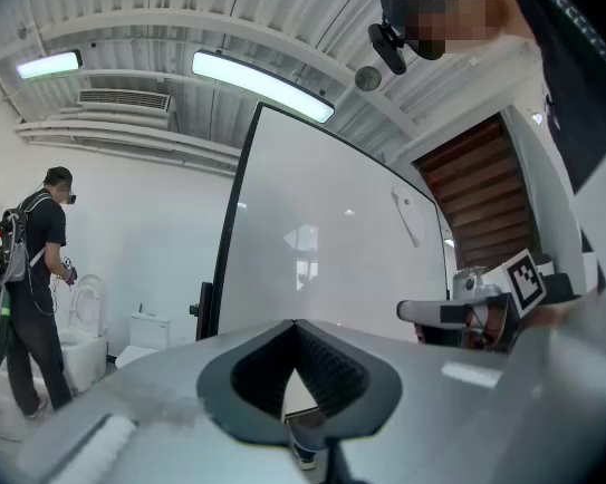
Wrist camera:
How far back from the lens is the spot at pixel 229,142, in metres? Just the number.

1.853

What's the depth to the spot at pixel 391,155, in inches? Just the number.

71.1

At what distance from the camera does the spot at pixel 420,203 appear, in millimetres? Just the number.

843

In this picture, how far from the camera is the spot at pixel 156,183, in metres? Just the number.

1.539

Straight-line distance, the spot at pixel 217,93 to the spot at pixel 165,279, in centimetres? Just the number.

204.5

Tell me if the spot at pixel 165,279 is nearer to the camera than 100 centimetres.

Nope

